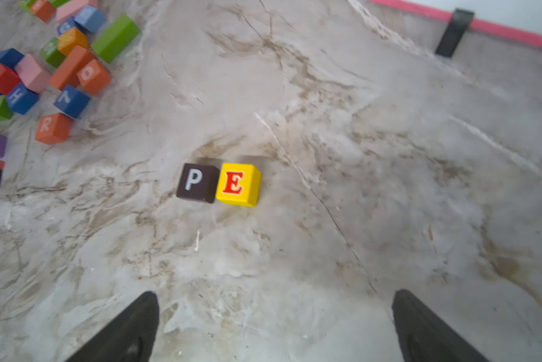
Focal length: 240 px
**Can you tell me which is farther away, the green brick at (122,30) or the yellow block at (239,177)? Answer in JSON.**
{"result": "green brick"}

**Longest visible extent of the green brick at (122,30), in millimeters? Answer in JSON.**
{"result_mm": 59}

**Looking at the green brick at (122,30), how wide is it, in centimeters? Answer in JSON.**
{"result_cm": 3.2}

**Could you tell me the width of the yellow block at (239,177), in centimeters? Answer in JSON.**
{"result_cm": 3.3}

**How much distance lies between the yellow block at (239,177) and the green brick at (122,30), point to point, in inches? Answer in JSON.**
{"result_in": 10.3}

